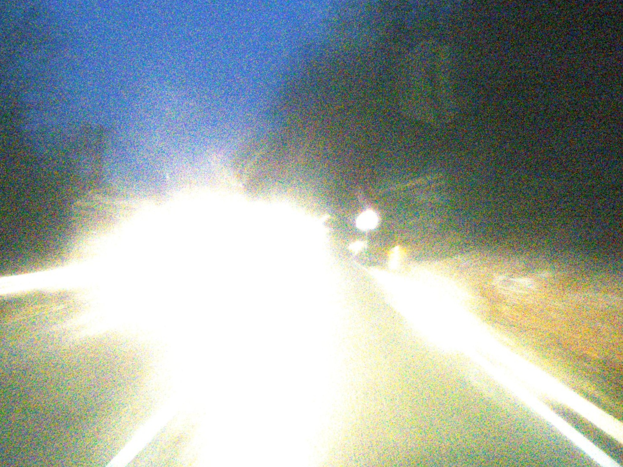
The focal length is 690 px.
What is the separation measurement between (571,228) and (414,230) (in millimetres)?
34934

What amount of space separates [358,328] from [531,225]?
14240 millimetres

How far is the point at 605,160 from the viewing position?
16607 mm

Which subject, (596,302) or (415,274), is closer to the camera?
(596,302)

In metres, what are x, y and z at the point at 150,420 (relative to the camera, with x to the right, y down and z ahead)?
(-1.40, 1.56, 6.10)

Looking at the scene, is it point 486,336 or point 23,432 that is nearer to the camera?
point 23,432

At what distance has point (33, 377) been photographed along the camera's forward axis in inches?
308

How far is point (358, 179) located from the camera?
53.0 meters

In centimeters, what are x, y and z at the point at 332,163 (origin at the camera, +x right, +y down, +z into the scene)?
(166, -518, 5308)

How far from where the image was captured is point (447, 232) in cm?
5118

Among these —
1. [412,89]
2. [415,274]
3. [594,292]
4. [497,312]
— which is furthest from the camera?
[412,89]

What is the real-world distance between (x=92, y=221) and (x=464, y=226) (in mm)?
29919

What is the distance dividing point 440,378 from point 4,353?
5.79m

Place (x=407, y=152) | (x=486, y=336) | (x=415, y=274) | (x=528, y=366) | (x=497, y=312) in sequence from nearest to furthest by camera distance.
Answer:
(x=528, y=366) → (x=486, y=336) → (x=497, y=312) → (x=415, y=274) → (x=407, y=152)

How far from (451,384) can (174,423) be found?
9.55 feet

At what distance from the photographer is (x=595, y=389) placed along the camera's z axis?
20.7 feet

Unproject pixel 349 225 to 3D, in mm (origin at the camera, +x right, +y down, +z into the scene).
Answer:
(2964, -609, 53206)

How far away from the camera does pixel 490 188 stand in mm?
29561

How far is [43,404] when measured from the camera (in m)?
6.62

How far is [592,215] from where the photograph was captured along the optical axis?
1753cm

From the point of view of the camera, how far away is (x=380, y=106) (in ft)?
120

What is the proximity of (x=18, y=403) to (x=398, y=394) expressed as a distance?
11.9 ft

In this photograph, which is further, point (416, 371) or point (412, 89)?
point (412, 89)
